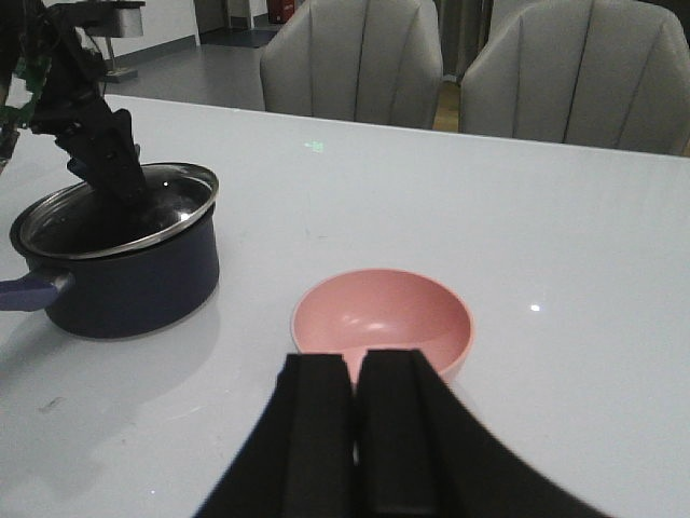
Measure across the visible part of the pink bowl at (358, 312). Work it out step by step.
Actual size ≈ 13.1 cm
Edges: (292, 326), (472, 324)
Apparent size = √((472 - 292)² + (326 - 324)²) = 180 px
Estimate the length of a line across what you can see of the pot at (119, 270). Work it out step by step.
Actual size ≈ 11.9 cm
Edges: (108, 198), (110, 336)
Apparent size = √((110 - 108)² + (336 - 198)²) = 138 px
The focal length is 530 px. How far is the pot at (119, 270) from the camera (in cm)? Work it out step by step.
Depth = focal length · actual size / apparent size = 530 · 11.9 / 138 = 45.7 cm
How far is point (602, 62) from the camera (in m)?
1.18
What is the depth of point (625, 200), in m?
0.68
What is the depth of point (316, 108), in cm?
146.9
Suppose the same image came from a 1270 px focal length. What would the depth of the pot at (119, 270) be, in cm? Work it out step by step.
Depth = focal length · actual size / apparent size = 1270 · 11.9 / 138 = 109.5 cm
